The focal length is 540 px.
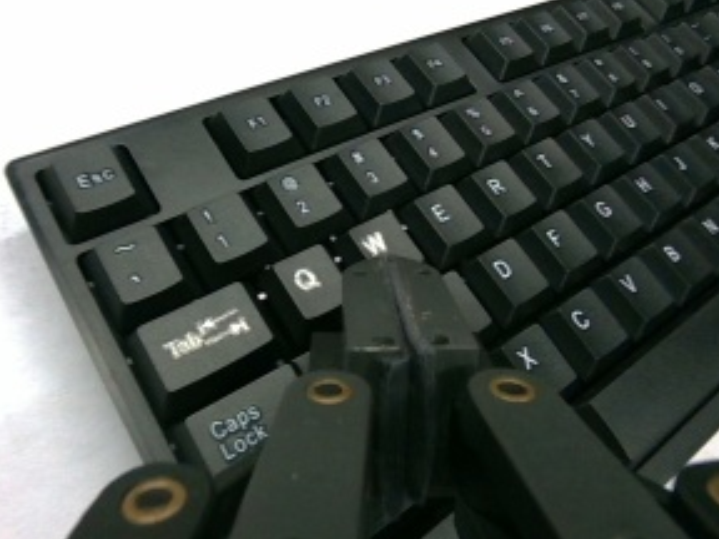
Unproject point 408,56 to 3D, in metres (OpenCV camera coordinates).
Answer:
(0.013, -0.059, 0.149)

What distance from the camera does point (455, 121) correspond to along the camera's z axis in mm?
144

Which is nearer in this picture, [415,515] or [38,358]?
[415,515]

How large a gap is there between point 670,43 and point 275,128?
0.146 meters

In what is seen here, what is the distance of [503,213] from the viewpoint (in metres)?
0.132

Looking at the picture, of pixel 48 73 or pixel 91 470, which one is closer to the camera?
pixel 91 470

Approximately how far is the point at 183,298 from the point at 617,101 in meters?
0.143

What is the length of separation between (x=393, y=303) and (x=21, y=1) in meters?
0.153

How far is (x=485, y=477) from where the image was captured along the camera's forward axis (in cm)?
6.5

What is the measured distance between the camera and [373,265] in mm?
96

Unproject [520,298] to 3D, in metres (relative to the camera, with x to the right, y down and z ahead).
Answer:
(0.036, 0.006, 0.122)

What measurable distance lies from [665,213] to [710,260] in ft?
0.054

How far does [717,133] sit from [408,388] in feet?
0.494

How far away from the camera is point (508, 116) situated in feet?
0.503

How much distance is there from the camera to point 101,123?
0.466ft

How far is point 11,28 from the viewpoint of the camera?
15.0cm

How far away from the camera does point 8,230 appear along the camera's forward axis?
0.122 meters

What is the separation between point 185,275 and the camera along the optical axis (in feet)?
0.350

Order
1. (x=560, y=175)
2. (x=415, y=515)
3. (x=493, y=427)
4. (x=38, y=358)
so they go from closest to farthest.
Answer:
(x=493, y=427) → (x=415, y=515) → (x=38, y=358) → (x=560, y=175)

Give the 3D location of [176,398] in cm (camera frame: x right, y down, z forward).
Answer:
(-3.3, 2.3, 9.5)

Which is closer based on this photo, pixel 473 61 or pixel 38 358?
pixel 38 358

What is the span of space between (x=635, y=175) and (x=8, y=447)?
163mm

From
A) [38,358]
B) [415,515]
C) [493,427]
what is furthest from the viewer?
[38,358]
